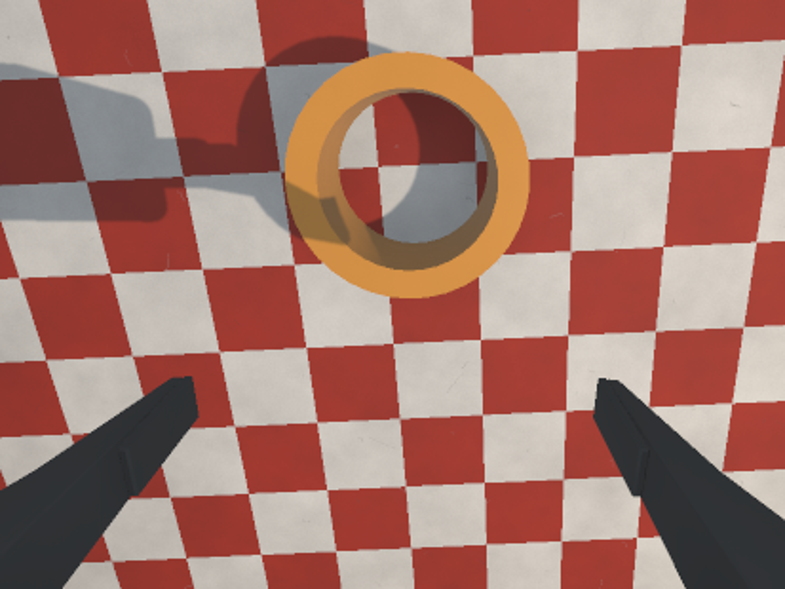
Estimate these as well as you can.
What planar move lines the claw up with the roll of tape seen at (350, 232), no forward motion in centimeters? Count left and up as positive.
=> +3.0, +1.5
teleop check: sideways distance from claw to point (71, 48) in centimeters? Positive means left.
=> +16.2
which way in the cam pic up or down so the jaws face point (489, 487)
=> down
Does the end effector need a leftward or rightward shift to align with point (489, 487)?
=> right
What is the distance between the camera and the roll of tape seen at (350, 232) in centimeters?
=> 23.2
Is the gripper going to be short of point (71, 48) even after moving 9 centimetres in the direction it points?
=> yes
